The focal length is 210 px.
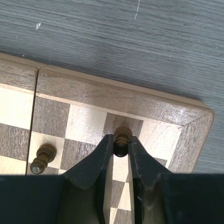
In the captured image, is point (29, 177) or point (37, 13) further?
point (37, 13)

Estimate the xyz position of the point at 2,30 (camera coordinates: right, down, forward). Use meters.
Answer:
(-0.090, -0.068, 0.181)

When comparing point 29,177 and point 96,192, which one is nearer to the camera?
point 29,177

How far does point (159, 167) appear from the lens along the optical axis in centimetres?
8.6

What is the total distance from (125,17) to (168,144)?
4.32 inches

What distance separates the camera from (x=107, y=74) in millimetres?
186

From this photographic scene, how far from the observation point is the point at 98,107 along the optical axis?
170mm

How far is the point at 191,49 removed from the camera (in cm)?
17.5

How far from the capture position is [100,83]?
0.165 metres

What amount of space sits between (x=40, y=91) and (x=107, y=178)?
0.097 m

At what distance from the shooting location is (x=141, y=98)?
165 mm

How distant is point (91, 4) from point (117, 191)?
16.2 cm

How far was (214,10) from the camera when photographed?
0.165 meters

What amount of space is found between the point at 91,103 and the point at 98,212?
109 millimetres

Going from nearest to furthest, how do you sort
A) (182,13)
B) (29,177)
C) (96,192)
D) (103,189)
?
(29,177)
(96,192)
(103,189)
(182,13)

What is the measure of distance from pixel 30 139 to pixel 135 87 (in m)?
0.098

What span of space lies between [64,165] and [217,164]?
0.491 feet

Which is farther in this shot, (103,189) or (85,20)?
(85,20)

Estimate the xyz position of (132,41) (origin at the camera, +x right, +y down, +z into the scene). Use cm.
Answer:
(1.7, -5.8, 17.7)

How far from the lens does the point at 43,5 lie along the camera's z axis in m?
0.172

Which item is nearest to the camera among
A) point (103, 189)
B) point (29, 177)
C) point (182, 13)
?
point (29, 177)

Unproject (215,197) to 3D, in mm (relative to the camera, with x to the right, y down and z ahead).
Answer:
(15, 13, 31)

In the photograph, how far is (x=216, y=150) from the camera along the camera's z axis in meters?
0.203
